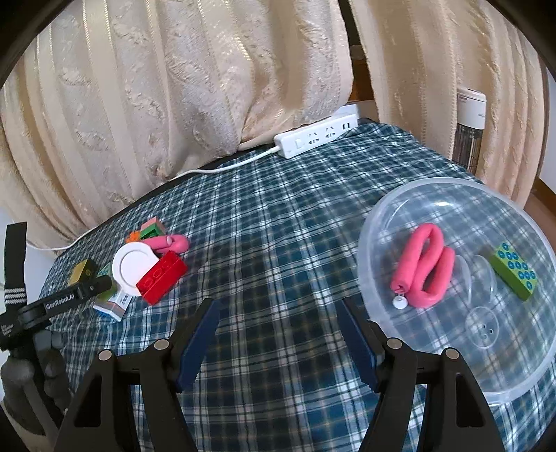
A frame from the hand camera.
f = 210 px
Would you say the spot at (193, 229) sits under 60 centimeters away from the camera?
Yes.

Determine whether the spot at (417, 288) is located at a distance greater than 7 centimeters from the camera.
Yes.

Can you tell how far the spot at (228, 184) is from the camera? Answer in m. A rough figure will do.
It's about 0.36 meters away.

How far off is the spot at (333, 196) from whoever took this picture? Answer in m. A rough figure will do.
It's about 0.26 meters away.

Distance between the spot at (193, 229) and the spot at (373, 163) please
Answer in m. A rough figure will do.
I get 0.29 meters.

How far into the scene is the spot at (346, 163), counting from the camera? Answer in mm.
About 311 millimeters from the camera.

